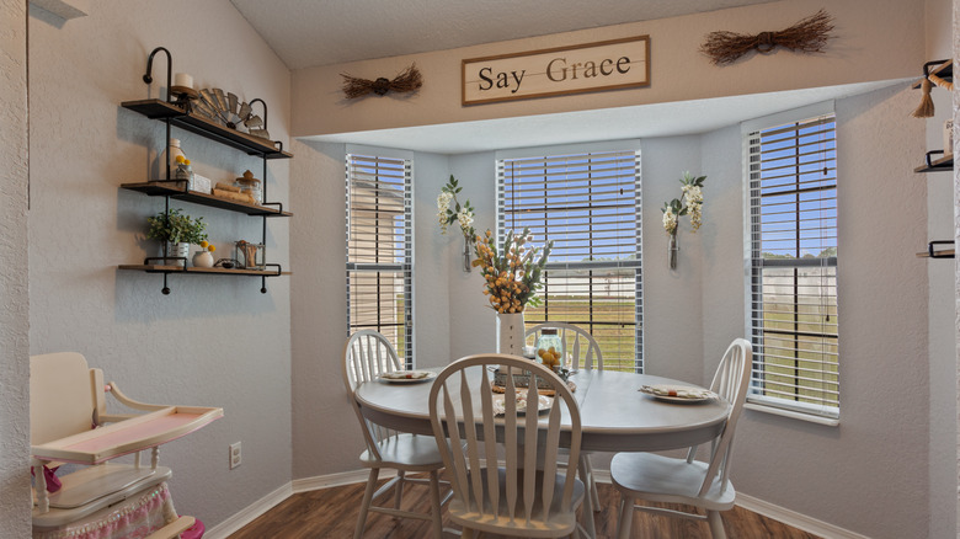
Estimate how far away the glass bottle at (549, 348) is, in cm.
230.3
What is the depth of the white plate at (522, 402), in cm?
185.3
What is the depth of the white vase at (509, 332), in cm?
235.9
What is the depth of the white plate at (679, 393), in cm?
202.1
